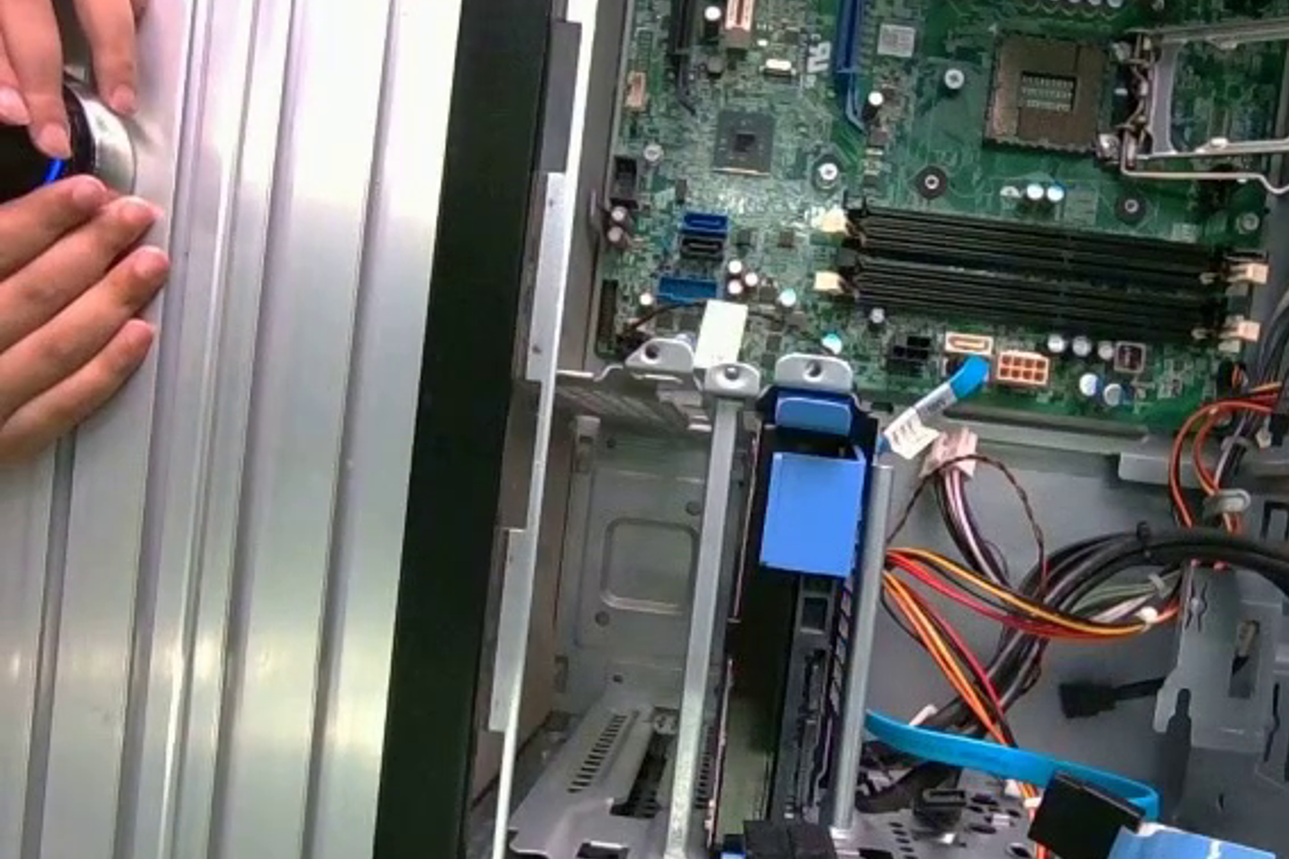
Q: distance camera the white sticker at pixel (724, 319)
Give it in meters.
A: approx. 0.282m
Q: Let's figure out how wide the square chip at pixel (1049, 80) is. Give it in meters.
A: approx. 0.040m
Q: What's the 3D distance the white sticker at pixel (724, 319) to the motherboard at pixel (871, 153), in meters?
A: approx. 0.106m
